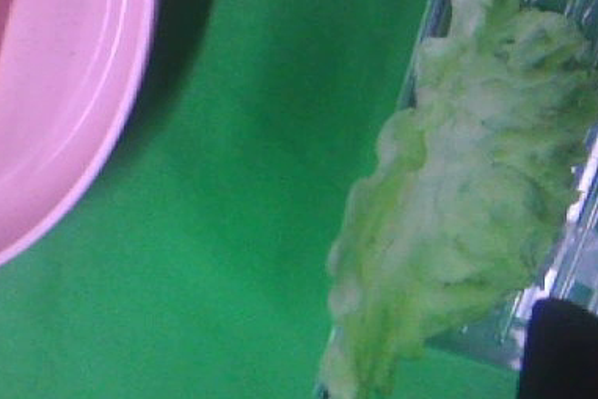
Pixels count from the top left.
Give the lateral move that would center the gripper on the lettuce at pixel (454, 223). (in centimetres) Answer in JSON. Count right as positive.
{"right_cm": 6.9}
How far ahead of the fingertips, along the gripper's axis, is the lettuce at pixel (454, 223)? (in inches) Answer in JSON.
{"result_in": 3.9}
